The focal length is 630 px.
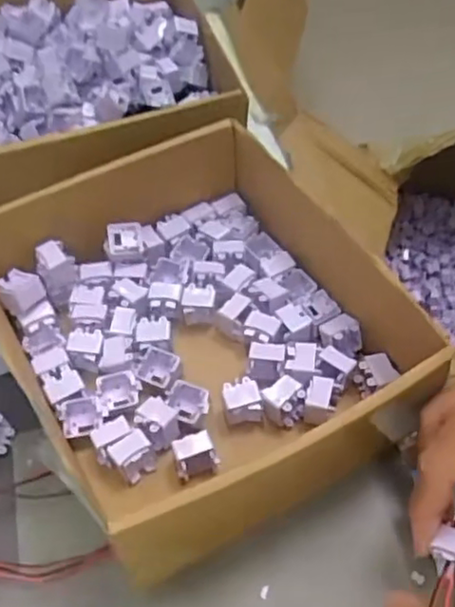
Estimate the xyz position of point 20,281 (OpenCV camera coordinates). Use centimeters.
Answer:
(-11.8, -1.2, 36.8)

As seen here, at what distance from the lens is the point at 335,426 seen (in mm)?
258

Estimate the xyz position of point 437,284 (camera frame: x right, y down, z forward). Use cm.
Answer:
(34.5, -3.1, 102.3)

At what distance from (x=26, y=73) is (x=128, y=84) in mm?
75

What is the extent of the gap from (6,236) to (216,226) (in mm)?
124

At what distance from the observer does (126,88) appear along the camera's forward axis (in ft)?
1.531

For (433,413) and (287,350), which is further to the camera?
(287,350)

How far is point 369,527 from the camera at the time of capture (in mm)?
303

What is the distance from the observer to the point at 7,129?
462 millimetres

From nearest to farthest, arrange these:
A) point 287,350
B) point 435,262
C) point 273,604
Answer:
point 273,604 < point 287,350 < point 435,262

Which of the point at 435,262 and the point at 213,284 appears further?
the point at 435,262

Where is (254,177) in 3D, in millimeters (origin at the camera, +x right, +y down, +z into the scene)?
(17, -77, 394)

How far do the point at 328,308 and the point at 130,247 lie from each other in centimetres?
12.3

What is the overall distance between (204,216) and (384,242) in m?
0.606

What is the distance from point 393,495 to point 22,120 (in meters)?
0.350

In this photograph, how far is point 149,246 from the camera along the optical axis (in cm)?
39.7

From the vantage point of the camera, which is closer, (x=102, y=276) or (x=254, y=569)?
(x=254, y=569)

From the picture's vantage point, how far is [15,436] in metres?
0.338

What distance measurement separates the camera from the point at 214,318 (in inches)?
14.63

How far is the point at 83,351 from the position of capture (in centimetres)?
34.9

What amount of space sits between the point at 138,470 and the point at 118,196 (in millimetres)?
173

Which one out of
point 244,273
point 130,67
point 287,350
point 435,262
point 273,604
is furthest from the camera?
point 435,262

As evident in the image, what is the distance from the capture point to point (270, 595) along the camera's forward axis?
0.284 metres
